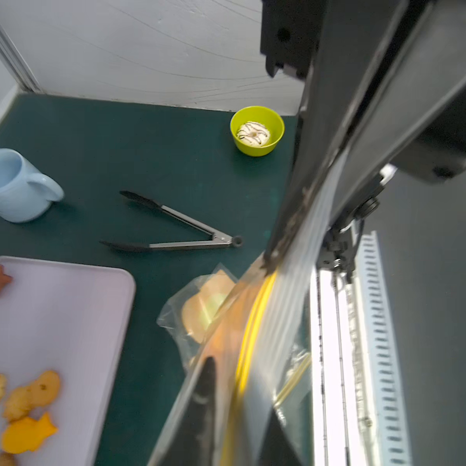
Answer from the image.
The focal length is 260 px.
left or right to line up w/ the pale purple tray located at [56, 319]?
left
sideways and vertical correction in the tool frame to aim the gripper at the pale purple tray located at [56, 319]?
left 27.6cm, down 22.6cm
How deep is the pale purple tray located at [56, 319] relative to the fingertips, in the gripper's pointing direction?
24.6cm
